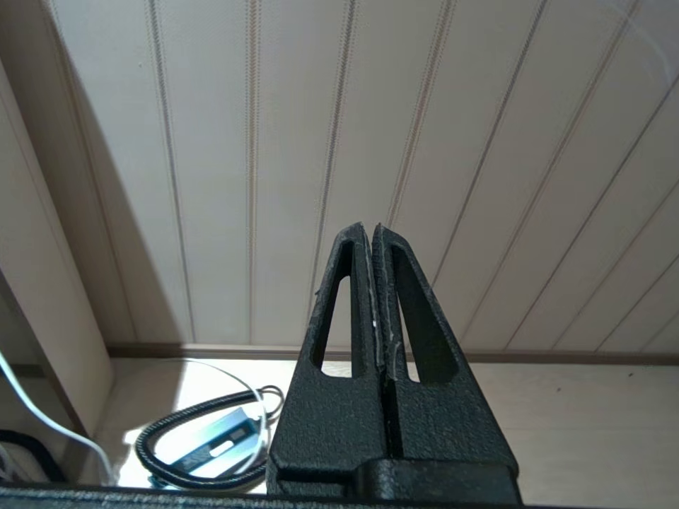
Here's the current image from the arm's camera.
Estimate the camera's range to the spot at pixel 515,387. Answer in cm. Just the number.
92.8
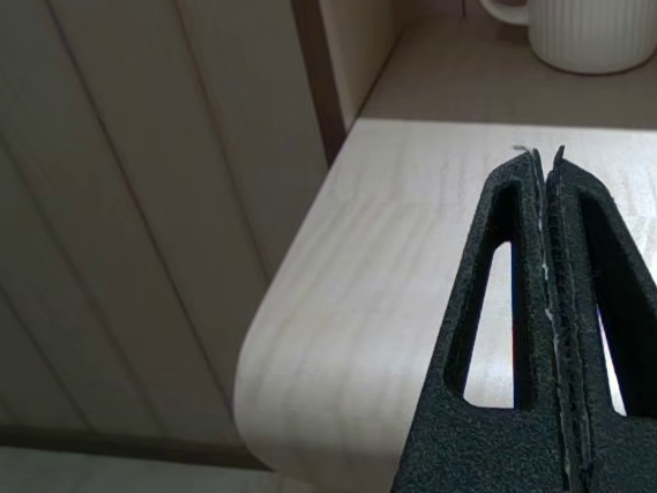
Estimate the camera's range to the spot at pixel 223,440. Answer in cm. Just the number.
115.2
